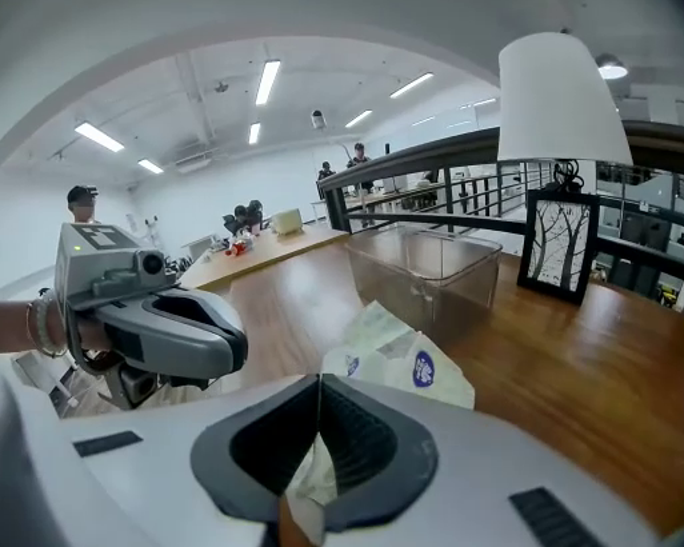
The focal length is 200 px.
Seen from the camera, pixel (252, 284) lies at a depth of 55 cm.
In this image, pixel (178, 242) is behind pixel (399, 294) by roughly 402 cm.
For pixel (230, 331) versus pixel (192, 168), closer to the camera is pixel (230, 331).
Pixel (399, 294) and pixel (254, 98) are 477 cm apart.
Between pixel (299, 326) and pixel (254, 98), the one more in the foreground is pixel (299, 326).
